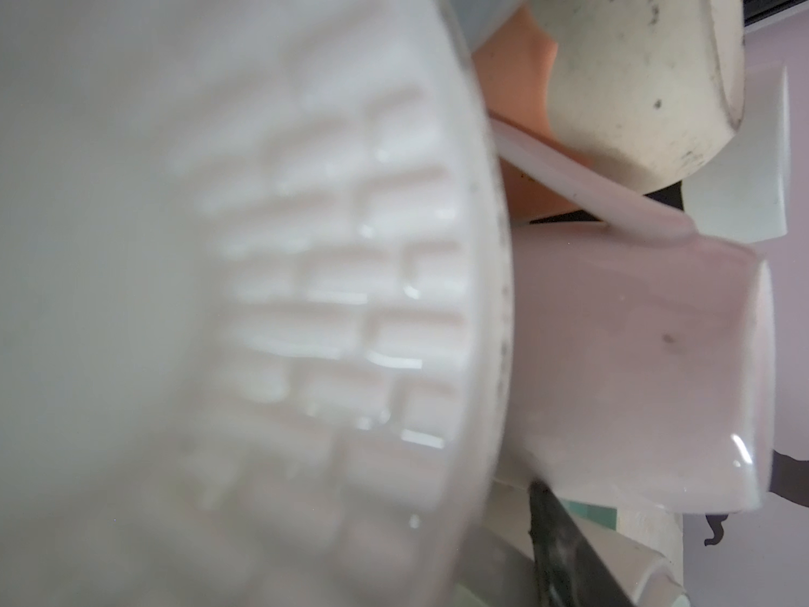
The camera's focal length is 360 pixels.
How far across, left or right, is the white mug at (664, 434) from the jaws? 49 mm right
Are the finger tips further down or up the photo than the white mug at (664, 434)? down
